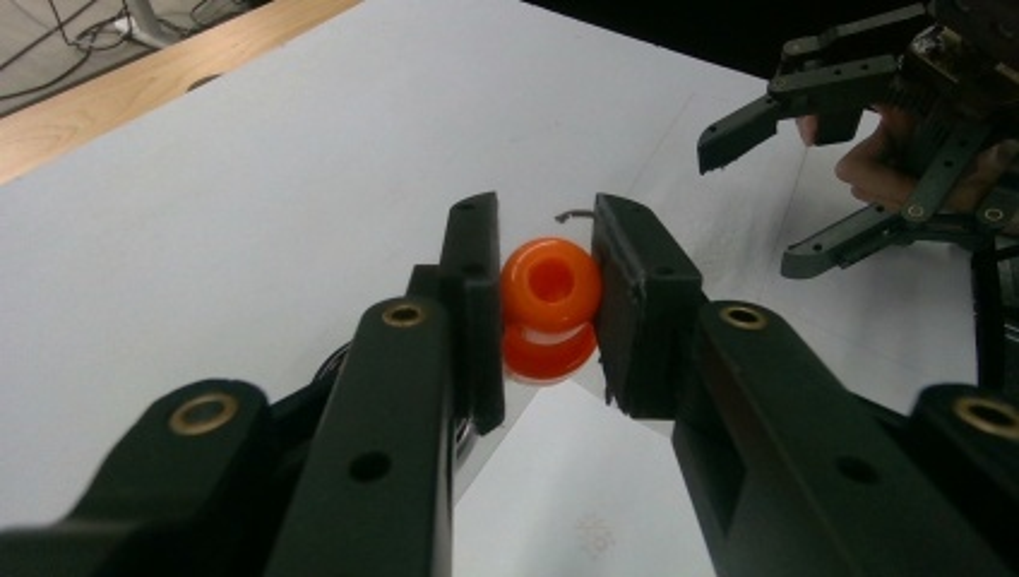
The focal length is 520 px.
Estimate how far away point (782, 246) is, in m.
0.308
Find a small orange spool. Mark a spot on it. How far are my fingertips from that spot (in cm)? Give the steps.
Where the fingertips would meet: pixel (532, 266), depth ≈ 10.8 cm
Small orange spool: pixel (549, 282), depth ≈ 10.6 cm
Forward = object depth - fingertip depth = 10.6 - 10.8 = -0.2 cm
Right of the fingertips ≈ 0.3 cm
Down from the fingertips ≈ 0.3 cm
Distance = sqrt(forward^2 + right^2 + down^2) = sqrt((-0.2)^2 + 0.3^2 + 0.3^2) = 0.5 cm
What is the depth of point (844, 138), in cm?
26.0
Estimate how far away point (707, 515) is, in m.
0.075
